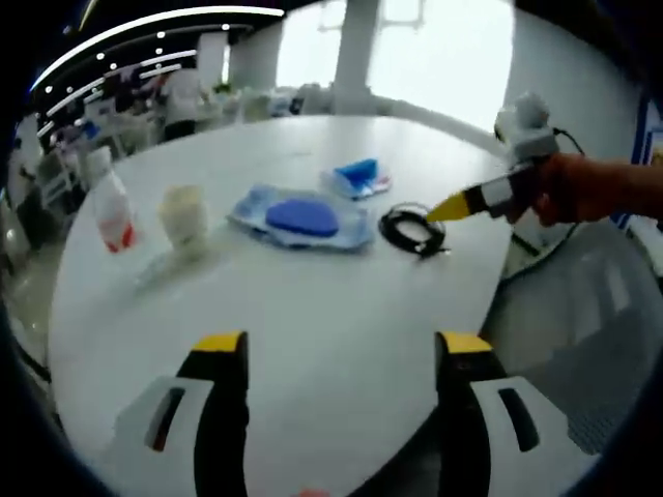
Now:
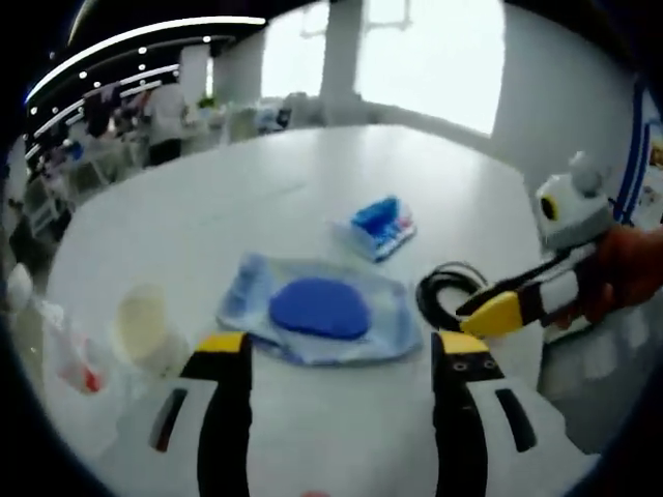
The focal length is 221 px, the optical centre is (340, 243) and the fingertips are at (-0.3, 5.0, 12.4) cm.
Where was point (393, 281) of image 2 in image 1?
[360, 208]
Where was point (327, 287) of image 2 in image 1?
[310, 205]
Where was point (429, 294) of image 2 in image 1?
[388, 220]
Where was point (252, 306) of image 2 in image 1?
[255, 213]
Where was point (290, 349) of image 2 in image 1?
[275, 236]
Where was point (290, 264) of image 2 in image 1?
[286, 192]
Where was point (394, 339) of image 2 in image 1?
[353, 238]
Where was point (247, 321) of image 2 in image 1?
[250, 220]
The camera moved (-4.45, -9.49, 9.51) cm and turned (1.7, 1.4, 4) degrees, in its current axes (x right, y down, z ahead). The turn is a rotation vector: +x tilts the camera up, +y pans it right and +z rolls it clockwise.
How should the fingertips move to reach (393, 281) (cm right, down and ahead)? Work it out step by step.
Same point in image 1: (360, 208)
Lens distortion: small
With the camera's turn undone = (360, 208) rotated by (-1.7, -1.4, -4) degrees = (352, 214)
Disparity in y = 214 - 281 = -67 px
Pixels from centre = 214 - 243 = -29 px
Depth = (focal length · move down - pixels from centre · move ahead) / disparity = (221 · (-9.49) - (-29) · 9.51) / (-67) = (-2097.29 - (-275.79)) / (-67) = -1821.5 / (-67) = 27.2 cm
Right of the camera ≈ 6.7 cm
Down from the camera ≈ 4.8 cm
Offset = (right, down, depth) - fingertips = (6.7, 4.8, 27.2) - (-0.3, 5.0, 12.4) = (7.0, -0.2, 14.8) cm
Between the fingers? no
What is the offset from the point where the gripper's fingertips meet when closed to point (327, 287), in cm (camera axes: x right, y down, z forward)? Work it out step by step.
Same point in image 1: (310, 205)
Lens distortion: small
With the camera's turn undone = (310, 205) rotated by (-1.7, -1.4, -4) degrees = (302, 214)
Disparity in y = 214 - 287 = -73 px
Pixels from centre = 214 - 243 = -29 px
Depth = (focal length · move down - pixels from centre · move ahead) / disparity = (221 · (-9.49) - (-29) · 9.51) / (-73) = (-2097.29 - (-275.79)) / (-73) = -1821.5 / (-73) = 25.0 cm
Right of the camera = (x - centre x) · depth / focal length = (327 - 340) · 25.0 / 221 = -1.5 cm
Down from the camera = (y - centre y) · depth / focal length = (287 - 243) · 25.0 / 221 = 5.0 cm
Offset = (right, down, depth) - fingertips = (-1.5, 5.0, 25.0) - (-0.3, 5.0, 12.4) = (-1.2, 0.0, 12.6) cm
Between the fingers? no
